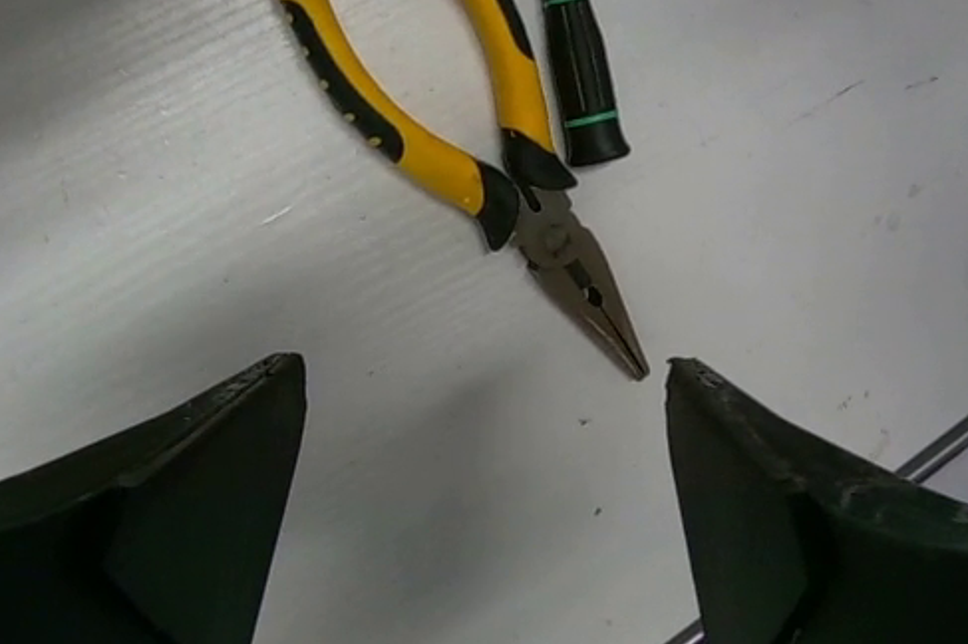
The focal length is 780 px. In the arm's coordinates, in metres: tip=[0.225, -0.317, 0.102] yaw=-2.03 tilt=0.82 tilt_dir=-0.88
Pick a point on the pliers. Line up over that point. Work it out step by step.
Pliers: at (521, 207)
Spot straight below the gripper: (374, 300)
Gap right in the picture ≈ 0.042 m
Gap up in the picture ≈ 0.026 m
Picture right, in the arm's axes = (cos(yaw), sin(yaw)) = (cos(-2.03), sin(-2.03)) = (-0.443, -0.896)
Picture up, in the arm's axes = (-sin(yaw), cos(yaw)) = (0.896, -0.443)
Move = gap right × picture right + gap up × picture up = 0.042 × (-0.443, -0.896) + 0.026 × (0.896, -0.443) = (0.005, -0.049) m
Goal = tip + move = (0.225, -0.317) + (0.005, -0.049) = (0.230, -0.366) m
Distance to move = √(0.005² + (-0.049)²) = 0.049 m
Lined up to begin with (within 0.02 m)? 0.049 ≥ 0.02, so no
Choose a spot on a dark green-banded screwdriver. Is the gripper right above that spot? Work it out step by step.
Dark green-banded screwdriver: at (575, 44)
Spot straight below the gripper: (374, 300)
Gap right in the picture ≈ 0.057 m
Gap up in the picture ≈ 0.073 m
Picture right, in the arm's axes = (cos(yaw), sin(yaw)) = (cos(-2.03), sin(-2.03)) = (-0.443, -0.896)
Picture up, in the arm's axes = (-sin(yaw), cos(yaw)) = (0.896, -0.443)
Move = gap right × picture right + gap up × picture up = 0.057 × (-0.443, -0.896) + 0.073 × (0.896, -0.443) = (0.040, -0.083) m
Goal = tip + move = (0.225, -0.317) + (0.040, -0.083) = (0.265, -0.400) m
Distance to move = √(0.040² + (-0.083)²) = 0.092 m
Lined up (within 0.02 m)? 0.092 ≥ 0.02, so no
